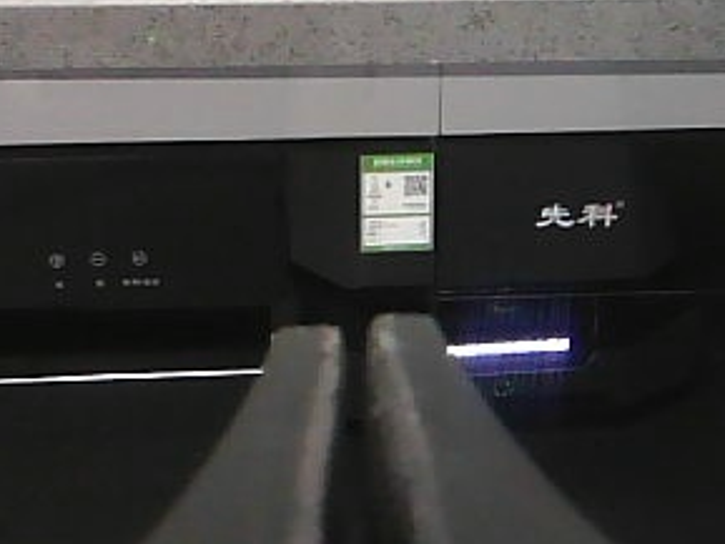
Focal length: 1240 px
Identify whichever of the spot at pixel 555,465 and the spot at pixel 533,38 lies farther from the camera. The spot at pixel 555,465
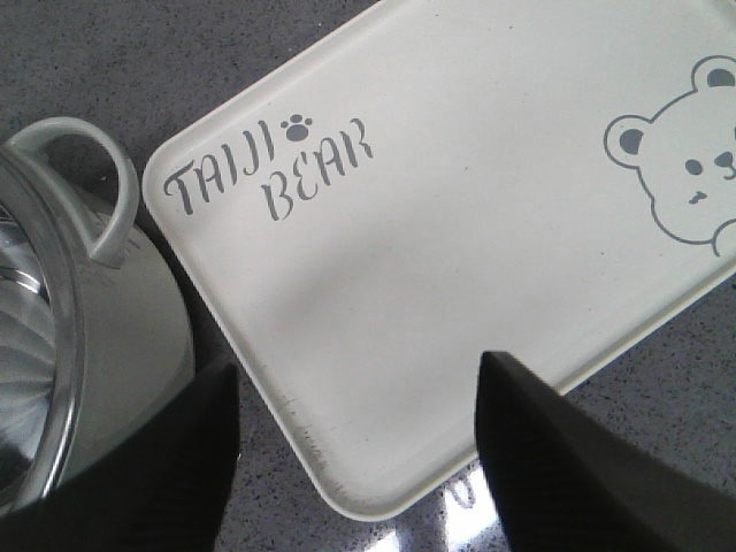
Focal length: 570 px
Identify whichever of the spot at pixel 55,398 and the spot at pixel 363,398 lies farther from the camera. The spot at pixel 363,398
